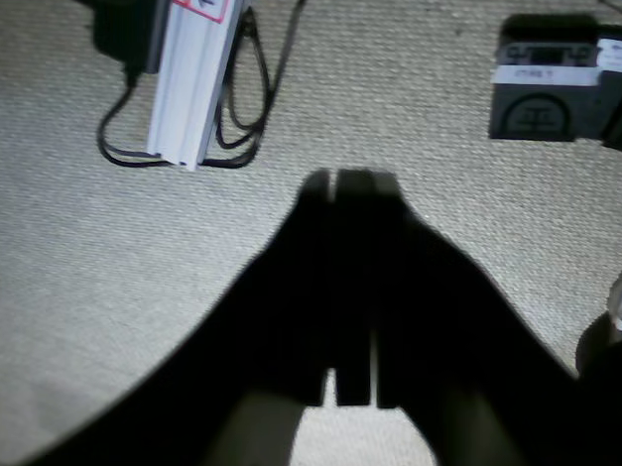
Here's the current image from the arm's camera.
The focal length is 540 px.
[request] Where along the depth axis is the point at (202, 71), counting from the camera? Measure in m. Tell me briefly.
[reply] It's 0.577 m away.
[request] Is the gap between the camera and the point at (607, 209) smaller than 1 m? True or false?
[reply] true
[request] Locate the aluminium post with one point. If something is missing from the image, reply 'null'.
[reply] (198, 32)
